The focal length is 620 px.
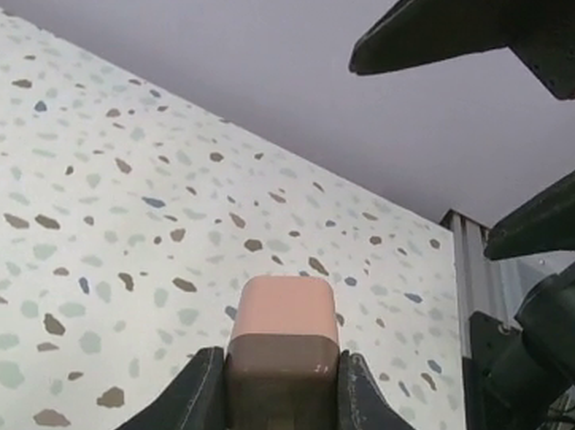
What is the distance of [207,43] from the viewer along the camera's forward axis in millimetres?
749

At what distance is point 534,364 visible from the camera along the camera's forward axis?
1.670 ft

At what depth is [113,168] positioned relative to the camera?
1.937 feet

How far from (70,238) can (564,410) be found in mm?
470

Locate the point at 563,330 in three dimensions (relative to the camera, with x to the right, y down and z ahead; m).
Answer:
(0.215, 0.091, 0.468)

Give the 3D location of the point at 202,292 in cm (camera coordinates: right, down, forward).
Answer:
(-7.0, 6.5, 51.2)

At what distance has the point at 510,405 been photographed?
1.741ft

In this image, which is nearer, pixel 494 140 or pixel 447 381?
pixel 447 381

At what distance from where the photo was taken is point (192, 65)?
2.510 feet

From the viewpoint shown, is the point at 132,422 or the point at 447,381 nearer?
the point at 132,422

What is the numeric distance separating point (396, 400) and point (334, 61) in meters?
0.41

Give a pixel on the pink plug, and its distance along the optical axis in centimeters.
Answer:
[286, 313], 15.4 centimeters

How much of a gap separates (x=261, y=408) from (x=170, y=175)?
504mm

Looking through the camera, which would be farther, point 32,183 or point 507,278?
point 507,278

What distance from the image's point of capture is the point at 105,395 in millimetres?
402

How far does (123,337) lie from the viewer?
1.458 feet

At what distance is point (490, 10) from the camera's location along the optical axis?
240mm

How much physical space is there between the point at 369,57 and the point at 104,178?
0.39 metres
